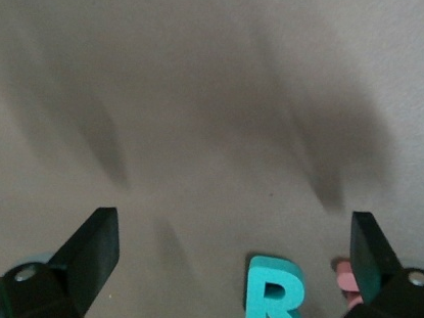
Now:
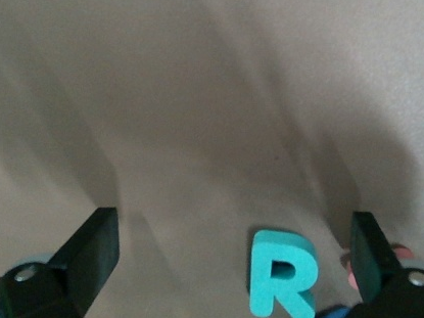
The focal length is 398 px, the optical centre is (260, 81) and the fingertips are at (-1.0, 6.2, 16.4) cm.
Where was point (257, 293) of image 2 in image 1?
[252, 310]
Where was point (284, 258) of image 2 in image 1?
[276, 280]
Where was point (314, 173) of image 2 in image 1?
[304, 193]
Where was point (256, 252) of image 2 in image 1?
[252, 274]
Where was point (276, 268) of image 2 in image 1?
[269, 289]
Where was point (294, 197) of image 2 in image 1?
[286, 228]
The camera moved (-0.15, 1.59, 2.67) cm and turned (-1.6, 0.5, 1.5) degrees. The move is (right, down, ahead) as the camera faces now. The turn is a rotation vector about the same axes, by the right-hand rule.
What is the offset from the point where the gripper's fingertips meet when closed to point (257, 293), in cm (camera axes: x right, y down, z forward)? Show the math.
Match in image 1: (252, 310)
Lens distortion: small
Without the rotation = (252, 310) rotated by (1.6, -0.5, -1.5) degrees = (254, 296)
Parallax in x = 254 - 257 = -3 px, too small to triangulate
Estimated depth ≈ 15.4 cm
Right of the camera = (x - centre x) × depth / focal length = (257 - 260) × 15.4 / 398 = -0.1 cm
Down from the camera = (y - centre y) × depth / focal length = (293 - 81) × 15.4 / 398 = 8.2 cm
From the fingertips = (right, down, depth) - fingertips = (-0.1, 8.2, 15.4) - (-1.0, 6.2, 16.4) = (0.9, 2.0, -1.0) cm
Between the fingers? no
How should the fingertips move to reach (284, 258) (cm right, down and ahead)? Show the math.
Match in image 1: (276, 280)
Lens distortion: small
Without the rotation = (276, 280) rotated by (1.6, -0.5, -1.5) degrees = (277, 266)
Parallax in y = 266 - 258 = 8 px, too small to triangulate
Estimated depth ≈ 14.9 cm
Right of the camera = (x - centre x) × depth / focal length = (284 - 260) × 14.9 / 398 = 0.9 cm
Down from the camera = (y - centre y) × depth / focal length = (258 - 81) × 14.9 / 398 = 6.6 cm
From the fingertips = (right, down, depth) - fingertips = (0.9, 6.6, 14.9) - (-1.0, 6.2, 16.4) = (1.9, 0.4, -1.5) cm
Between the fingers? yes
